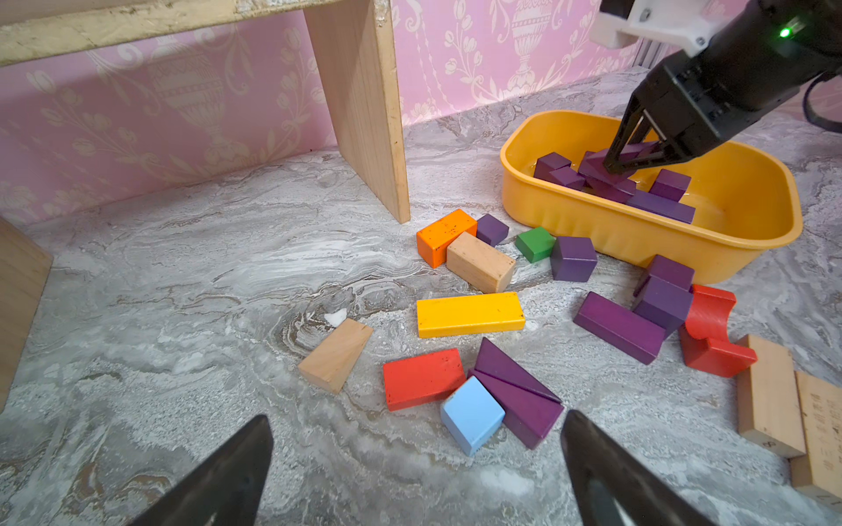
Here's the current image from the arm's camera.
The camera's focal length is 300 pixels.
(1) In this wrist-camera image, is the green block at column 536, row 242 farther from the camera than the light blue block at column 472, row 411 or closer to it? Format: JSON
Solution: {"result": "farther"}
(2) If you compare how far the red block at column 422, row 378 and the yellow storage bin at column 741, row 194 are from the gripper's fingertips, which one is farther? Format: JSON
Solution: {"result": "yellow storage bin"}
(3) Horizontally in the frame, is the hand to the right or left of the light blue block at column 472, row 411? Format: JSON
Solution: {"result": "left"}
(4) To place the green block at column 536, row 242 at the red block at column 422, row 378, would a person move it down or up in the picture? Format: JSON
Solution: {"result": "down"}
